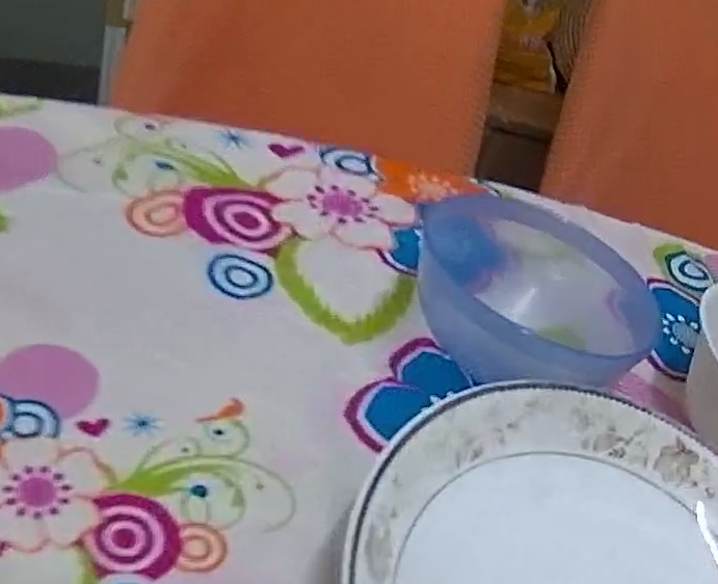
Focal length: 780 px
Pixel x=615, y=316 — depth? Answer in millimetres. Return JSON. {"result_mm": 300}
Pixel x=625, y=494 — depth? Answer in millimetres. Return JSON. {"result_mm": 254}
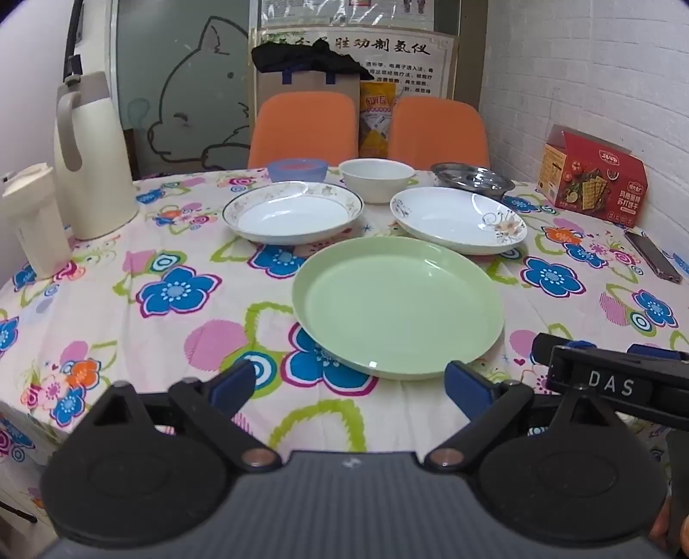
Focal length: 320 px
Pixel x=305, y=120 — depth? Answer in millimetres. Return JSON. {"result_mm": 929}
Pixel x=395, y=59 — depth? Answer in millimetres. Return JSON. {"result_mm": 1180}
